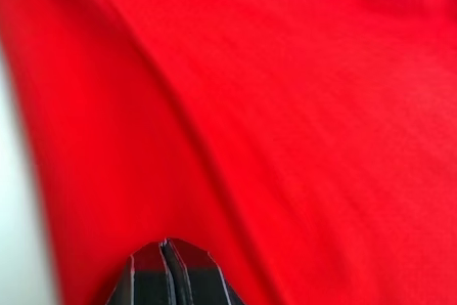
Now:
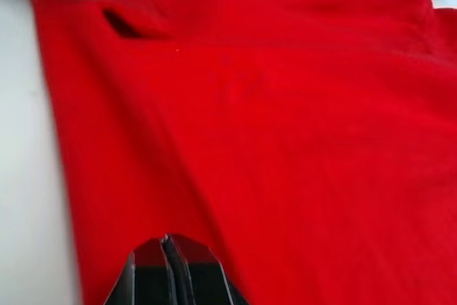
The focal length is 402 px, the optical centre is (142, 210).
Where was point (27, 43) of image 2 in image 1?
out of view
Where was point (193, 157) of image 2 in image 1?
[129, 18]
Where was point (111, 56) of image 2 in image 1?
out of view
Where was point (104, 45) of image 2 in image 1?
out of view
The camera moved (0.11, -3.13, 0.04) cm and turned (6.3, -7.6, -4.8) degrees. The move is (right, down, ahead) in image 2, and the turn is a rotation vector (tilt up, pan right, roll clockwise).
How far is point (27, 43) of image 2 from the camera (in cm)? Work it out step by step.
Match in image 1: out of view, so can't triangulate
Estimated depth ≈ 19.3 cm
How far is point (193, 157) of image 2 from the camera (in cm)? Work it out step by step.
Match in image 1: (129, 18)
Lens distortion: small
Without the rotation = (129, 18) rotated by (-6.3, 7.6, 4.8) degrees = (196, 70)
Disparity in y = 70 − 157 = -87 px
Pixels from centre = 70 − 210 = -140 px
Depth = (focal length × move down − pixels from centre × move ahead) / disparity = (402 × (-3.13) − (-140) × 0.04) / (-87) = (-1258.26 − (-5.6)) / (-87) = -1252.66 / (-87) = 14.4 cm
